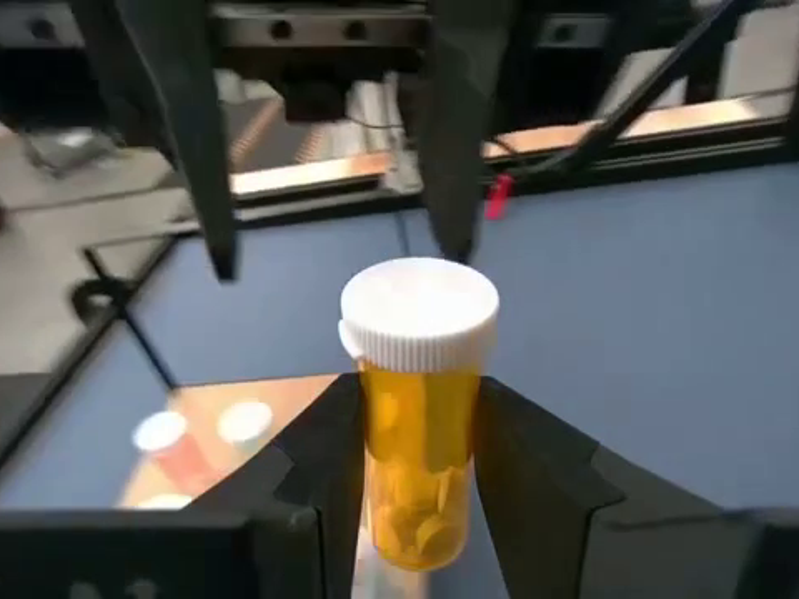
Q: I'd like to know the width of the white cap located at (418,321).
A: 1.0 in
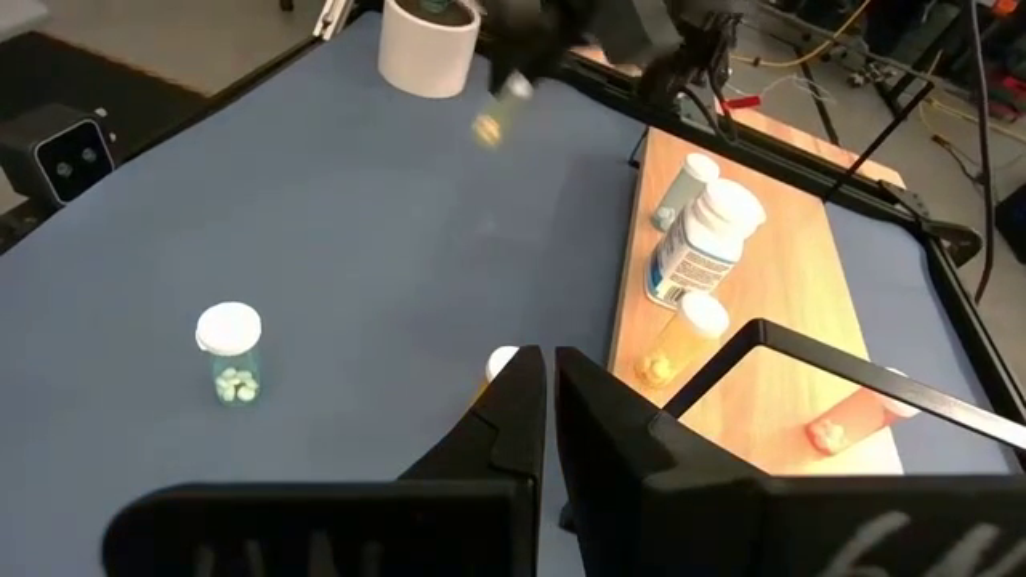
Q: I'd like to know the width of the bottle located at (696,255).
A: 1.8 in
